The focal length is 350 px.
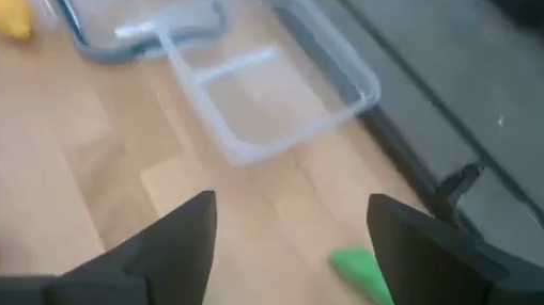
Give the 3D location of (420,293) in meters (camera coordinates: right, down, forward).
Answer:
(0.034, 0.032, 0.079)

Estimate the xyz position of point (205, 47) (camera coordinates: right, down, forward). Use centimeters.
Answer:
(-7.5, -11.8, 39.0)

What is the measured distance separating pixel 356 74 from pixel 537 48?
97.54 inches

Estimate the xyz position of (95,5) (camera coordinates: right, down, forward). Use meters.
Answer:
(-0.191, -0.160, 0.370)

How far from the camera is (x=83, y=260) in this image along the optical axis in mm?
252

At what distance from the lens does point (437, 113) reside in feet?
5.50

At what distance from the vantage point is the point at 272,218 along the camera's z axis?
0.31 meters

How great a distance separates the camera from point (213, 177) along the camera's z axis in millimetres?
313

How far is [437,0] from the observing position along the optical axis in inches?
85.45

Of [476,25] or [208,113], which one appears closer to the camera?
[208,113]

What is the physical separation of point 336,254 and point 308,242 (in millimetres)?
26

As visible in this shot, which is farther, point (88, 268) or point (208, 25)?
point (208, 25)

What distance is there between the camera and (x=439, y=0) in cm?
217.5

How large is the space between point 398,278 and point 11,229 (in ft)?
0.92

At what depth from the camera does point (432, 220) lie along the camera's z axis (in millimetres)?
84

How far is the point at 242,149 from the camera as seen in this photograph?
12.15 inches

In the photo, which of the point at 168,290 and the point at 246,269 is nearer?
the point at 168,290

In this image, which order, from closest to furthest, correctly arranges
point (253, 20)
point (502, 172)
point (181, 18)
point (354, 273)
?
point (354, 273) → point (181, 18) → point (253, 20) → point (502, 172)

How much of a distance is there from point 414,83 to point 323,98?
1.52m

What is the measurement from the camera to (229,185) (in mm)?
314

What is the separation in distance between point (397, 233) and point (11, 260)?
0.893ft

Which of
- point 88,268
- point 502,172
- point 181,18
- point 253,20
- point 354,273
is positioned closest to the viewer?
point 88,268

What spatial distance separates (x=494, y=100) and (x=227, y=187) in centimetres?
196.1
